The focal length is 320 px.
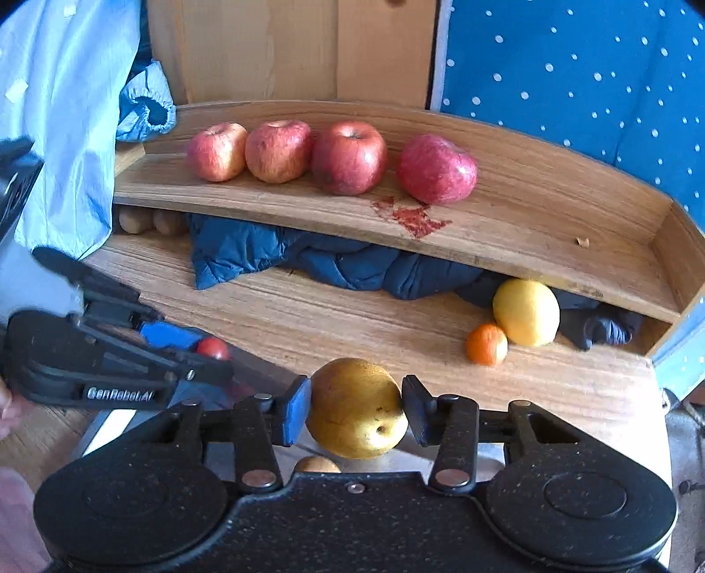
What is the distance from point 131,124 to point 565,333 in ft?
1.731

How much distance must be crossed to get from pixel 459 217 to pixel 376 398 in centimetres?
19.4

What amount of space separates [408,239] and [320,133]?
12.2 cm

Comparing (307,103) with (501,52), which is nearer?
(501,52)

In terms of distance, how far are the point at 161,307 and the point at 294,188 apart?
172 millimetres

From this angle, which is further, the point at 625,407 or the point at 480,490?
the point at 625,407

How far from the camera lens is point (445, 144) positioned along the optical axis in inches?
9.47

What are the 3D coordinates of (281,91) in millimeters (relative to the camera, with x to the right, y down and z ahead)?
(-82, -231, 301)

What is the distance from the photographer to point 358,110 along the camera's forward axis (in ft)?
0.912

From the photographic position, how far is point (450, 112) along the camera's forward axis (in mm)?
266

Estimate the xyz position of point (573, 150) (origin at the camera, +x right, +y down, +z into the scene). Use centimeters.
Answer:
(20.9, -14.7, 24.2)

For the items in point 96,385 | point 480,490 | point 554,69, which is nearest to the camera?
point 480,490

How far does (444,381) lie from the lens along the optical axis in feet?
0.789

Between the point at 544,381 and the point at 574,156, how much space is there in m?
0.210

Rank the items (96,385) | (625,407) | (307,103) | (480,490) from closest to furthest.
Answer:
(480,490)
(96,385)
(625,407)
(307,103)

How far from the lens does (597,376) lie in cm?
23.7

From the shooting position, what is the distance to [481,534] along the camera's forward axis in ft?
0.137

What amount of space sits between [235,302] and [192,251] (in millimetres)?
100

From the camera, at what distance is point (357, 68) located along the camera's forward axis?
0.847 ft

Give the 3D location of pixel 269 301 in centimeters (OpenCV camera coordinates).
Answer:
(-7.8, -0.2, 28.9)

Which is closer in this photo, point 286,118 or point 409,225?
point 409,225

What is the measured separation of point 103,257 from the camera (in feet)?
1.071

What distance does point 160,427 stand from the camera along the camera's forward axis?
0.238 ft
